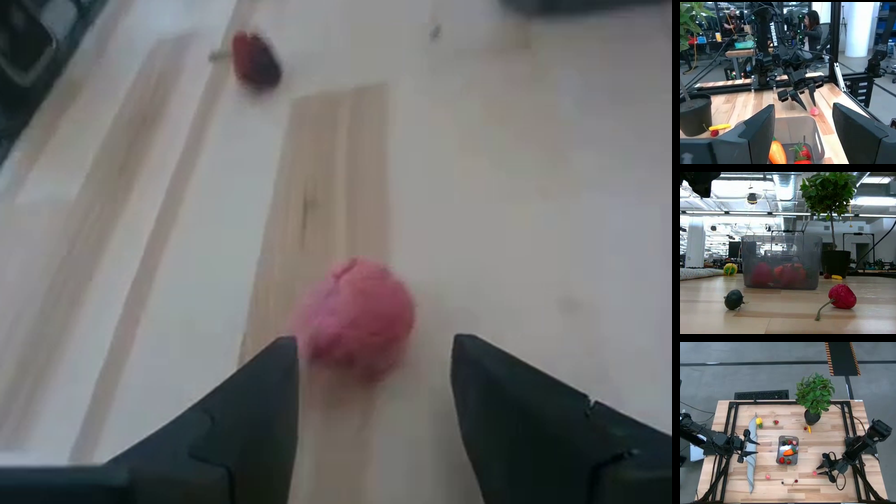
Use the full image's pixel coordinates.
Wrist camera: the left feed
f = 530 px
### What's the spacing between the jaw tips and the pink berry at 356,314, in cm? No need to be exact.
1 cm

